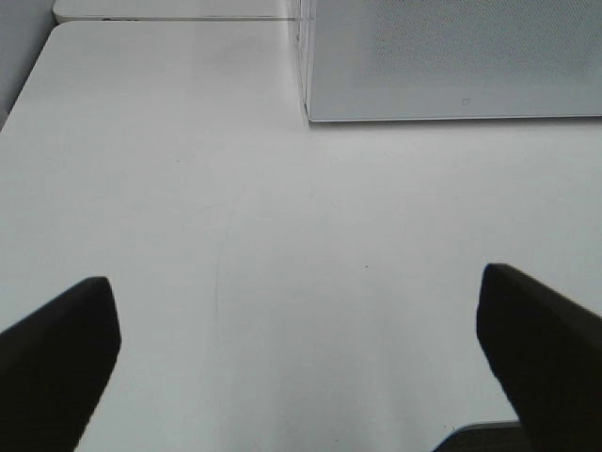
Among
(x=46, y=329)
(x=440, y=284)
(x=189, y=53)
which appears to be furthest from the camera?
(x=189, y=53)

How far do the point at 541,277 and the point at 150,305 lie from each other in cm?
34.5

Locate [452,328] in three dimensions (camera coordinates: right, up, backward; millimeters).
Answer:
(128, -102, -388)

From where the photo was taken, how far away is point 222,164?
504 millimetres

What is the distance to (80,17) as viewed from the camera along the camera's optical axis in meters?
0.69

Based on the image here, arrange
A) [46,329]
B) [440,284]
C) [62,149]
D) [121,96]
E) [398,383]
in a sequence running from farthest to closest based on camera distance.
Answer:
1. [121,96]
2. [62,149]
3. [440,284]
4. [398,383]
5. [46,329]

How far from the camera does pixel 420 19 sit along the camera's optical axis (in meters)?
0.46

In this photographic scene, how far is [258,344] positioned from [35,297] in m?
0.19

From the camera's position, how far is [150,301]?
1.294 ft

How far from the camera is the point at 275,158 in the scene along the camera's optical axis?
512 millimetres

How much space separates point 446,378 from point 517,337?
283 millimetres

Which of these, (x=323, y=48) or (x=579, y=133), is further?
(x=579, y=133)

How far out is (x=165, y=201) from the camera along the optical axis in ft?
1.53

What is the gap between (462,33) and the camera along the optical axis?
469mm

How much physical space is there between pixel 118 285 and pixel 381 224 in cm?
24.8

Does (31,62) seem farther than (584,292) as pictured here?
Yes

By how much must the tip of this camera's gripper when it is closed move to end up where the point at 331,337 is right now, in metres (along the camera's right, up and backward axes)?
(0.026, -0.076, -0.258)

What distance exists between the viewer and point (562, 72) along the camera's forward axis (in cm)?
51.4

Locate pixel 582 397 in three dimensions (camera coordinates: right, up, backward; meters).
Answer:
(0.051, -0.035, -0.084)

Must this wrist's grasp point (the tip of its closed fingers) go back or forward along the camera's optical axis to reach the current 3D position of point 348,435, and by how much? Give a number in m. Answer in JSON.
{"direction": "forward", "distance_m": 0.210}

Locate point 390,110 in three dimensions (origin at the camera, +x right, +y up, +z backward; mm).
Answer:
(105, 109, -535)

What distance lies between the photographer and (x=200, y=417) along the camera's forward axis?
336 millimetres

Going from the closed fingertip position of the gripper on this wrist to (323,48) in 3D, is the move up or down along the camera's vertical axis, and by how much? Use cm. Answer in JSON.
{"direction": "up", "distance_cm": 18.8}

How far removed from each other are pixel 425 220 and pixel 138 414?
0.30 meters

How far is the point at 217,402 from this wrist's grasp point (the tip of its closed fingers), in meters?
0.26

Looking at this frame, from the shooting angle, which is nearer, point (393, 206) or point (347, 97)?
point (393, 206)

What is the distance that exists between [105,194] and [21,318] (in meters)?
0.14
